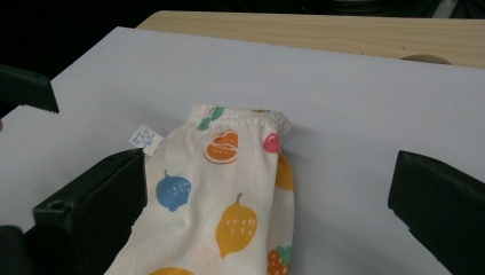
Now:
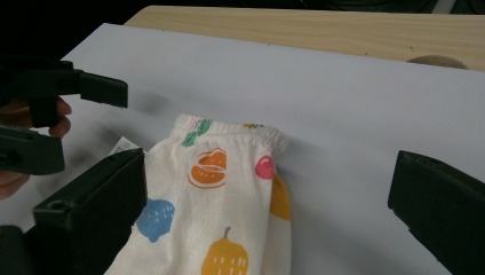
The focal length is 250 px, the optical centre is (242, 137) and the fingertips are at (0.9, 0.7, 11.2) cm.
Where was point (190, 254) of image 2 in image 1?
[205, 221]
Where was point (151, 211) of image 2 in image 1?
[169, 186]
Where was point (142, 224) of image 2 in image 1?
[161, 197]
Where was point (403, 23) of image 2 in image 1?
[396, 26]
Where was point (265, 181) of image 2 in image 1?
[271, 154]
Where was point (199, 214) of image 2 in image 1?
[213, 187]
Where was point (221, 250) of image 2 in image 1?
[233, 213]
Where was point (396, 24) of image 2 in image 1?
[390, 27]
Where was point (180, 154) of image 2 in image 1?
[195, 137]
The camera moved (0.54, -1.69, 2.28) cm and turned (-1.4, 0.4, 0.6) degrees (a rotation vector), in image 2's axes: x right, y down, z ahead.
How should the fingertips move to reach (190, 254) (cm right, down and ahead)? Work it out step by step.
Match in image 1: (205, 221)
Lens distortion: small
With the camera's turn undone = (205, 221) rotated by (1.4, -0.4, -0.6) degrees = (204, 215)
Disparity in y = 215 - 254 = -39 px
Pixels from centre = 215 - 137 = 78 px
Depth = (focal length · move down - pixels from centre · move ahead) / disparity = (250 · (-1.69) - 78 · 2.28) / (-39) = (-422.5 - 177.84) / (-39) = -600.34 / (-39) = 15.4 cm
Right of the camera = (x - centre x) · depth / focal length = (190 - 242) · 15.4 / 250 = -3.2 cm
Down from the camera = (y - centre y) · depth / focal length = (254 - 137) · 15.4 / 250 = 7.2 cm
From the fingertips = (right, down, depth) - fingertips = (-3.2, 7.2, 15.4) - (0.9, 0.7, 11.2) = (-4.1, 6.5, 4.2) cm
Would the fingertips close on that exact spot? no
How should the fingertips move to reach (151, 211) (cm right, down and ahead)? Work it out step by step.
Match in image 1: (169, 186)
Lens distortion: small
With the camera's turn undone = (169, 186) rotated by (1.4, -0.4, -0.6) degrees = (168, 181)
Disparity in y = 181 - 211 = -30 px
Pixels from centre = 181 - 137 = 44 px
Depth = (focal length · move down - pixels from centre · move ahead) / disparity = (250 · (-1.69) - 44 · 2.28) / (-30) = (-422.5 - 100.32) / (-30) = -522.82 / (-30) = 17.4 cm
Right of the camera = (x - centre x) · depth / focal length = (151 - 242) · 17.4 / 250 = -6.3 cm
Down from the camera = (y - centre y) · depth / focal length = (211 - 137) · 17.4 / 250 = 5.2 cm
From the fingertips = (right, down, depth) - fingertips = (-6.3, 5.2, 17.4) - (0.9, 0.7, 11.2) = (-7.2, 4.5, 6.2) cm
Would the fingertips close on that exact spot? no
